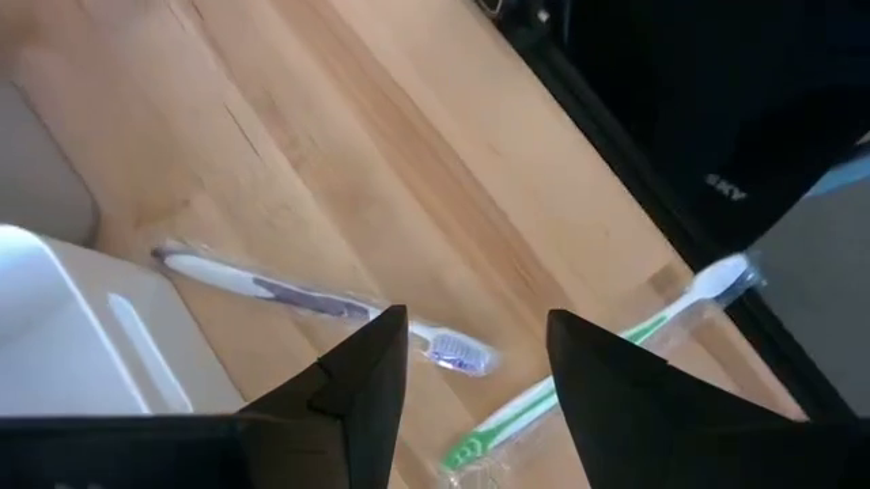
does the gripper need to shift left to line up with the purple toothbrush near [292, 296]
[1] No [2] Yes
[2] Yes
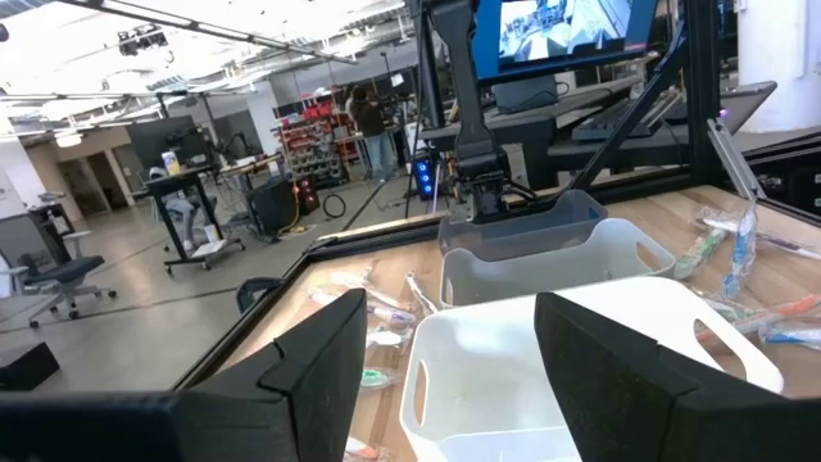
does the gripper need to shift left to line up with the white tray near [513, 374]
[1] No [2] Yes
[1] No
